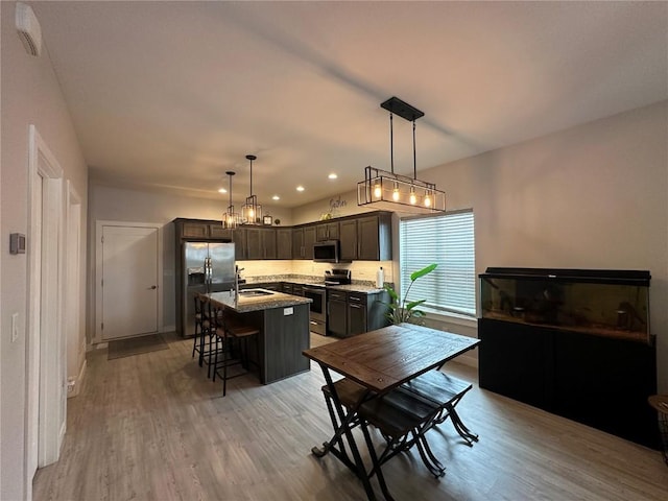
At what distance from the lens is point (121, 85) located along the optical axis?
2205 millimetres

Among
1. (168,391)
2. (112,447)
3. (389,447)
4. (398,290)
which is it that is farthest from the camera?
(398,290)

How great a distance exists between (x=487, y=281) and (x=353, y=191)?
324cm

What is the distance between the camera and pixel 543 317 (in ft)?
9.67

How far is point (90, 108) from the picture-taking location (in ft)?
8.34

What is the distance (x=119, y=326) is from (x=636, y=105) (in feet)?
25.5

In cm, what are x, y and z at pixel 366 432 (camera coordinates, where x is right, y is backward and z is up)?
(22, -192, -123)

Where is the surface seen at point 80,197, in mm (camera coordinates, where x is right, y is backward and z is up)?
(-3240, -3631, 675)

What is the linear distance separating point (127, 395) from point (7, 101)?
3.09 metres

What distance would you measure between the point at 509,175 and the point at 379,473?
3.45 metres

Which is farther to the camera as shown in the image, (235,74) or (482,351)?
(482,351)

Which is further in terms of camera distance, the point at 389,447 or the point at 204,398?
the point at 204,398

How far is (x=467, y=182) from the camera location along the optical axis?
3932 millimetres

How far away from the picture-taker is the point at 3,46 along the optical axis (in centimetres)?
122

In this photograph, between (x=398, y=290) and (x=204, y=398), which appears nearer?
(x=204, y=398)

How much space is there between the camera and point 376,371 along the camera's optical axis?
5.97 feet

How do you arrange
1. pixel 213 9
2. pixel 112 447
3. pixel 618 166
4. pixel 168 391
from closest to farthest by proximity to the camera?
pixel 213 9, pixel 112 447, pixel 618 166, pixel 168 391

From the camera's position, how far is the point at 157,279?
5691 mm

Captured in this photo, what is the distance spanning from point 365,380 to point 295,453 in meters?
1.12

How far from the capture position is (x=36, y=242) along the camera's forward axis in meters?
1.79

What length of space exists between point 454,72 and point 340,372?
2249 millimetres

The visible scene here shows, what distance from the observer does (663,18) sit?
162 cm

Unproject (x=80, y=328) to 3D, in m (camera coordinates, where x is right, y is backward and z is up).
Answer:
(-3.42, -3.83, -1.05)
